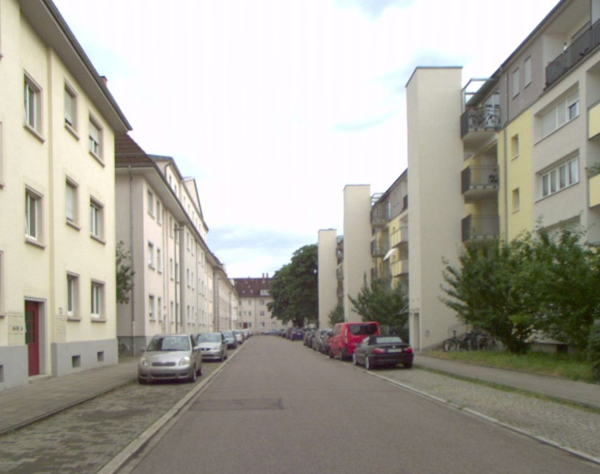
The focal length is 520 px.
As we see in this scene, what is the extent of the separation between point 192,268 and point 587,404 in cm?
3758

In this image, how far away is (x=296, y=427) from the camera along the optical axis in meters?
8.30

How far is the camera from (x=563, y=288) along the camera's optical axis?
16.2 m

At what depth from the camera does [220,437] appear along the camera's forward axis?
755 cm

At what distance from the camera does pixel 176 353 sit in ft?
49.3

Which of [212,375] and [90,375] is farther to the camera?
[212,375]

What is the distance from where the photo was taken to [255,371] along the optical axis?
19459 mm

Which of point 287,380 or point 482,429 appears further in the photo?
point 287,380

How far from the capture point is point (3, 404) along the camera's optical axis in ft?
33.1

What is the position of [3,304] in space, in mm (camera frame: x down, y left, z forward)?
(1576, 7074, 11772)

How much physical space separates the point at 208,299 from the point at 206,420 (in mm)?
54759

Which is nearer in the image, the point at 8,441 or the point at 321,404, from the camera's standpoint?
the point at 8,441

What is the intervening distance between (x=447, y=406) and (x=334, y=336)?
16551 millimetres

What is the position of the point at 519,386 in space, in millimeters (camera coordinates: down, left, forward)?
(3934, -5725, 13516)

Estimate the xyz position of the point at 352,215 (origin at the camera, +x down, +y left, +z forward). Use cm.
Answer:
(-190, -527, 5535)

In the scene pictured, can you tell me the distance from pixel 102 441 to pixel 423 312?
24.7 metres

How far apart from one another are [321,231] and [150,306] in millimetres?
52387

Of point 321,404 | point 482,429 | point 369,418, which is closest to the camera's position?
point 482,429

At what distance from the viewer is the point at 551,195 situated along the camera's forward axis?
25.6 metres

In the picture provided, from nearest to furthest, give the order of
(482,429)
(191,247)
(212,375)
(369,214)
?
(482,429)
(212,375)
(191,247)
(369,214)

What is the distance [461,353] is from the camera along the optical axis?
78.1 feet

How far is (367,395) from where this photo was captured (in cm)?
1259

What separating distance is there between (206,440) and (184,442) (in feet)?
1.17
